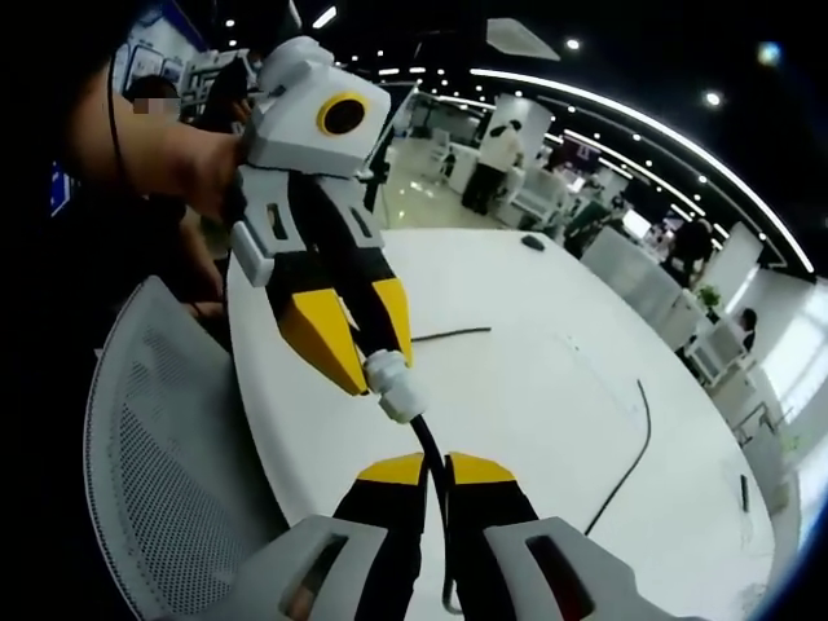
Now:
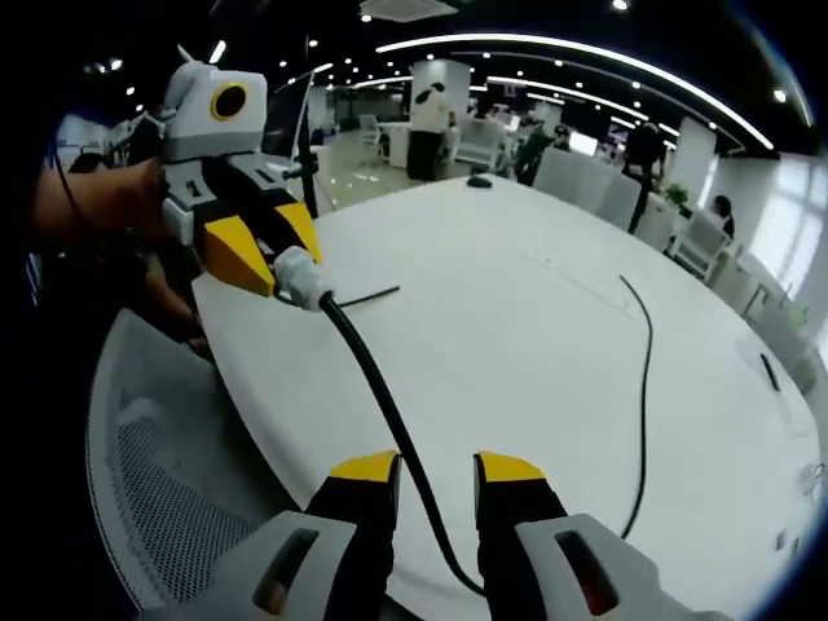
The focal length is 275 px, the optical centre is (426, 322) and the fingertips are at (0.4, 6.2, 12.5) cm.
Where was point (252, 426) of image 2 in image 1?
[256, 430]
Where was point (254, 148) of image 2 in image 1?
[351, 174]
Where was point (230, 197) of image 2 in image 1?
[319, 240]
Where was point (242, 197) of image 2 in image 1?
[334, 250]
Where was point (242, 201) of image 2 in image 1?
[334, 257]
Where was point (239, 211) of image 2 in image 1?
[333, 280]
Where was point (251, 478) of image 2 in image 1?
[244, 480]
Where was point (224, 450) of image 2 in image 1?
[223, 448]
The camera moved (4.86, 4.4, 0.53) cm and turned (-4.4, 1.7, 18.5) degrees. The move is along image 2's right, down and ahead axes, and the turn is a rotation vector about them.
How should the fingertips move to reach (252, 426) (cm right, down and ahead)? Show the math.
Same point in image 1: (256, 430)
Lens distortion: too large to triangulate
Depth ≈ 24.8 cm
Right of the camera ≈ -19.5 cm
Down from the camera ≈ 11.7 cm
From the fingertips = (right, down, depth) - fingertips = (-19.5, 11.7, 24.8) - (0.4, 6.2, 12.5) = (-19.9, 5.5, 12.3) cm
Between the fingers? no
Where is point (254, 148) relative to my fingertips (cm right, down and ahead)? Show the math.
Same point in image 1: (351, 174)
Lens distortion: too large to triangulate
Depth ≈ 14.4 cm
Right of the camera ≈ -12.9 cm
Down from the camera ≈ -13.0 cm
From the fingertips = (right, down, depth) - fingertips = (-12.9, -13.0, 14.4) - (0.4, 6.2, 12.5) = (-13.3, -19.2, 1.9) cm
Between the fingers? no
